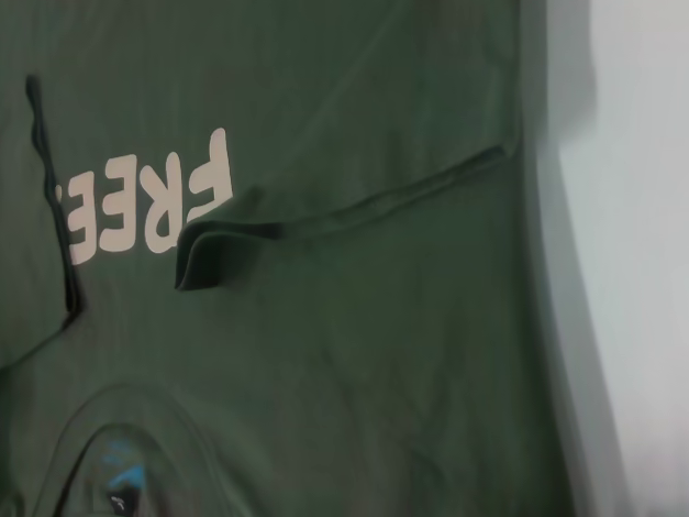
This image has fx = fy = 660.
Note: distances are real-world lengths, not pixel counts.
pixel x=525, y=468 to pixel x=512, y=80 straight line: 119 mm
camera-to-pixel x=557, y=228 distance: 208 mm
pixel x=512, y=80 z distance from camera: 208 mm
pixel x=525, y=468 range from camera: 204 mm
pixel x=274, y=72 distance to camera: 299 mm
